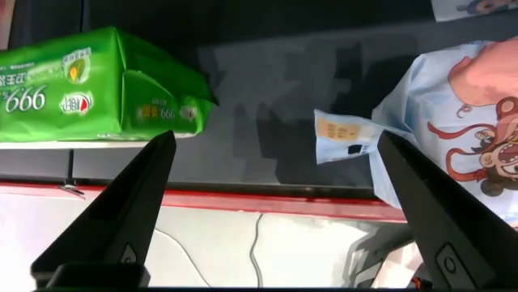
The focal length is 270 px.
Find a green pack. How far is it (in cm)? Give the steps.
Position in the image: (94, 86)
Opposite edges: (104, 28), (106, 139)
Size in pixels = √((106 − 104)² + (139 − 28)²) = 111 px
True size ≈ 6.6 cm
Depth = focal length × true size ÷ size in pixels = 270 × 6.6 ÷ 111 = 16.1 cm
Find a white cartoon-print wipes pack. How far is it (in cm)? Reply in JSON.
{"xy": [448, 108], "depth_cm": 10.3}
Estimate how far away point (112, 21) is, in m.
0.286
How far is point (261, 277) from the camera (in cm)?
118.5
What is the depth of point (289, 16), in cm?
23.1
